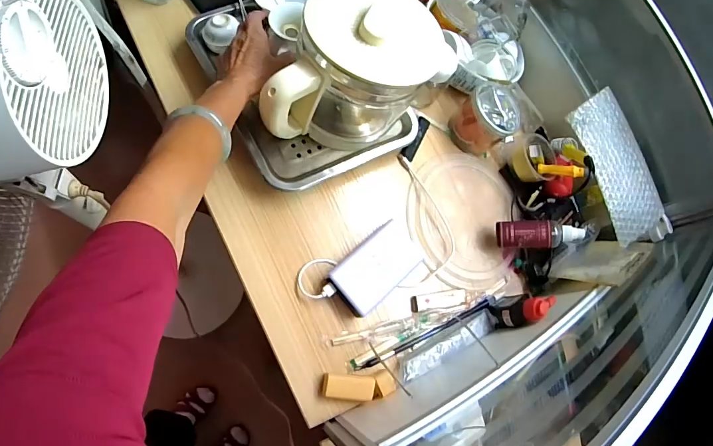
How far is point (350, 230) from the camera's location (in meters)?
0.54

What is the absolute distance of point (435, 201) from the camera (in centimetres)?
58.8

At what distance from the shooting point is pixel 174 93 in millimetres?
512

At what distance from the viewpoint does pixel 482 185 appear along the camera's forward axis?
0.63 meters

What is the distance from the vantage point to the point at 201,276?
1130mm

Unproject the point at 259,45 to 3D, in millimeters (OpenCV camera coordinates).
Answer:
(-100, -205, 427)

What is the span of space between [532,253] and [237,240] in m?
0.45

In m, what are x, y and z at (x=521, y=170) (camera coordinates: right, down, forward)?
(0.267, -0.086, 0.609)

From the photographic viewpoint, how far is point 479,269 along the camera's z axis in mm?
590

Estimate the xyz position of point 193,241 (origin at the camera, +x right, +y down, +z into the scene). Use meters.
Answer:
(-0.477, 0.052, 1.135)

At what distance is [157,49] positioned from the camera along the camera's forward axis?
1.723 feet

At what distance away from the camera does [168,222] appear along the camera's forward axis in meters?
0.25

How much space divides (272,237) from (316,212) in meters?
0.07

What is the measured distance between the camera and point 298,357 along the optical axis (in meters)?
0.48

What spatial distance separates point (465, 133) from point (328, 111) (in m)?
0.25
